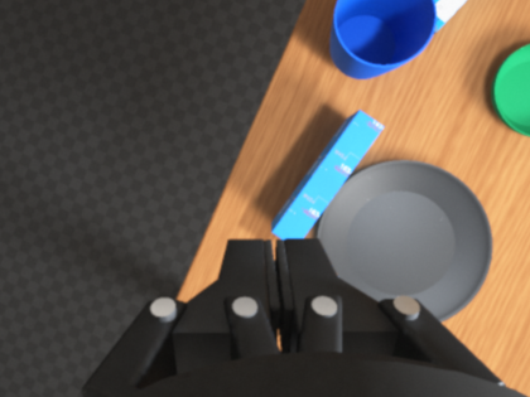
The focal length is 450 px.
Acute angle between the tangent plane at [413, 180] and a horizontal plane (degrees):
17
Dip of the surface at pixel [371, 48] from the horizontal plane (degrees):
0
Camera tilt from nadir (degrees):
4
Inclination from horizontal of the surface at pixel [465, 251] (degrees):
17
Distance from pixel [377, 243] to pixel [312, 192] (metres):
0.130
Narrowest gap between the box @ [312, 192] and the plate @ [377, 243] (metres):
0.008
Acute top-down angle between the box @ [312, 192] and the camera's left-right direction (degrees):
55
